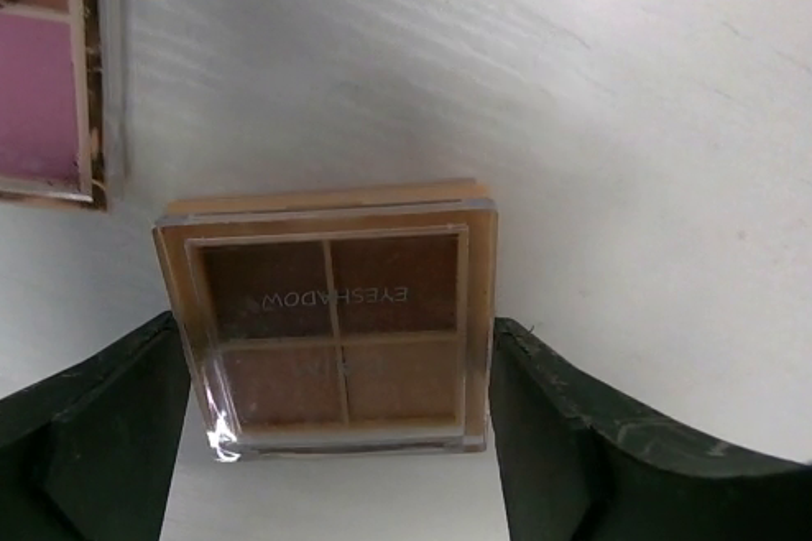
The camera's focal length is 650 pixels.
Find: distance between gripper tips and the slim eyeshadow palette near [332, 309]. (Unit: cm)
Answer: 1.8
